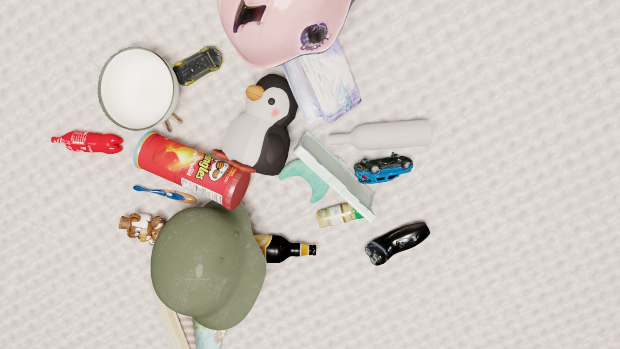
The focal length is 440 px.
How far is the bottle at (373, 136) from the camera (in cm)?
87.6
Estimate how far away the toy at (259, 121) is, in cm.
85.2
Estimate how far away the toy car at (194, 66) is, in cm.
86.2
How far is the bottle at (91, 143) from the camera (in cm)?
90.9
